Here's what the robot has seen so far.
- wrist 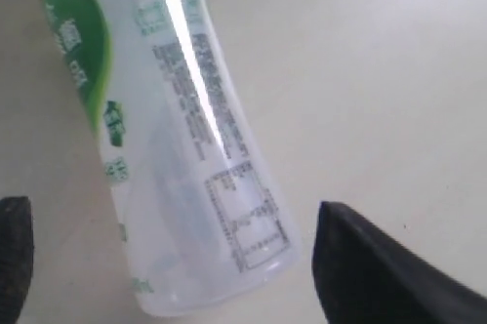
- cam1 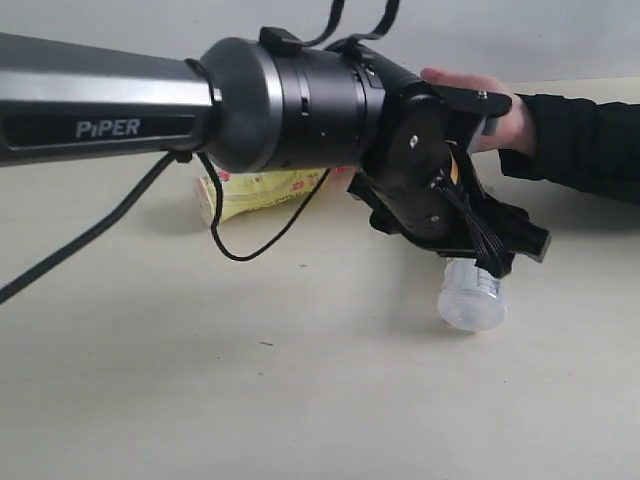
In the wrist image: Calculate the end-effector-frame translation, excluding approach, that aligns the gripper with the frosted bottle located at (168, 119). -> The lateral and vertical move bringing the gripper in line with the frosted bottle located at (168, 119) is 0.4 centimeters to the left and 1.3 centimeters up.
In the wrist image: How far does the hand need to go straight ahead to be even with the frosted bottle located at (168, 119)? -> Projected onto the approach axis, the distance from the fingertips to the frosted bottle located at (168, 119) comes to 4.6 centimeters.
